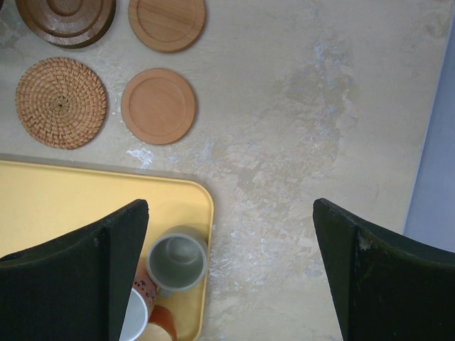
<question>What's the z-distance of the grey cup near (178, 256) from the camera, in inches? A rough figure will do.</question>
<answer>14 inches</answer>
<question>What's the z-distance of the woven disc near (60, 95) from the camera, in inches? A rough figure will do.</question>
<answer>13 inches</answer>
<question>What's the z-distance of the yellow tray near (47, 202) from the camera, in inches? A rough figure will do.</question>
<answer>14 inches</answer>
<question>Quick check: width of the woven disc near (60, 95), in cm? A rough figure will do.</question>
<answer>11 centimetres</answer>
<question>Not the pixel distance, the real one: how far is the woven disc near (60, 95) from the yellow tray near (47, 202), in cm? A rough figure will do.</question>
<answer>13 centimetres</answer>
